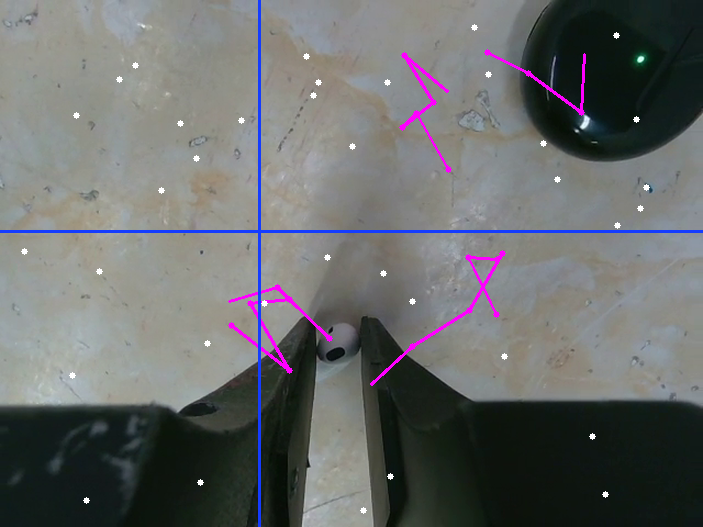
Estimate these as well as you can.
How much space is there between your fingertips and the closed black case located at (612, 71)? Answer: I estimate 10.6 cm.
